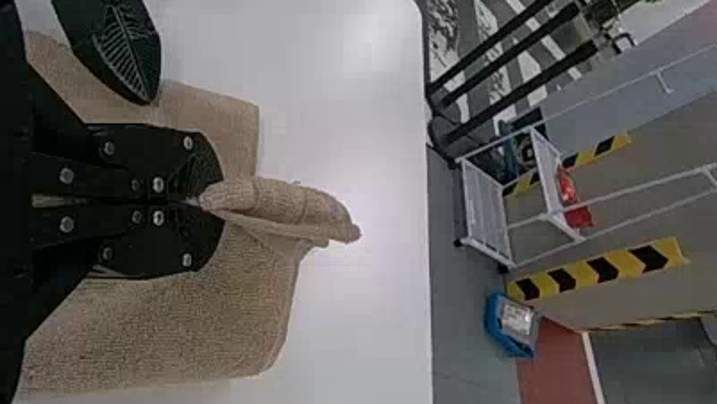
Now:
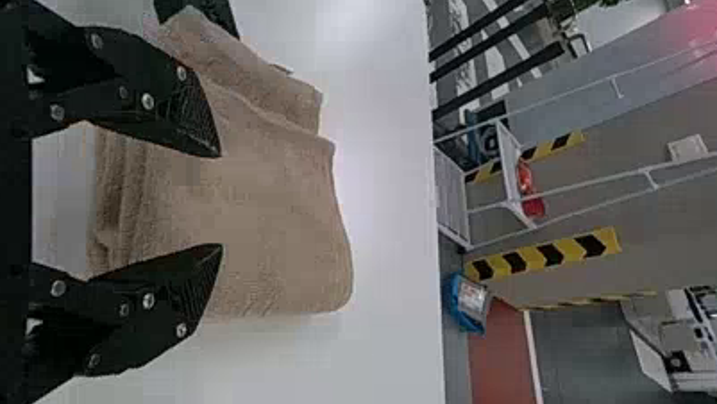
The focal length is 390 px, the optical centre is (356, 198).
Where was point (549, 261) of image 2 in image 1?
[602, 277]
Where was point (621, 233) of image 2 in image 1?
[684, 242]
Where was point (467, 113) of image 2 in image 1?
[501, 124]
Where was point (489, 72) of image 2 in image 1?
[523, 77]
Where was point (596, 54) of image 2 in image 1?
[640, 47]
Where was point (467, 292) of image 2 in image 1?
[511, 314]
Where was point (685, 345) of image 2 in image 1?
out of view
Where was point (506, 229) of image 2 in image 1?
[551, 244]
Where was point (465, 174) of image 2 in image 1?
[503, 187]
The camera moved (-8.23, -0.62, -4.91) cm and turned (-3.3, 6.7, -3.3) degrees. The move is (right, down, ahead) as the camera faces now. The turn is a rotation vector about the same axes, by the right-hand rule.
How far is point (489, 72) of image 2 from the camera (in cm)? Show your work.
Match in image 1: (523, 77)
Lens distortion: small
Without the rotation = (523, 77) rotated by (3.3, -6.7, 3.3) degrees = (481, 66)
Disparity in x = 481 - 489 = -8 px, too small to triangulate
Depth by eye ≈ 404.6 cm
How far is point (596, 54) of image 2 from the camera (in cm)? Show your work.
Match in image 1: (640, 47)
Lens distortion: small
Without the rotation = (640, 47) rotated by (3.3, -6.7, 3.3) degrees = (589, 48)
Disparity in x = 589 - 596 = -7 px, too small to triangulate
Depth by eye ≈ 226.4 cm
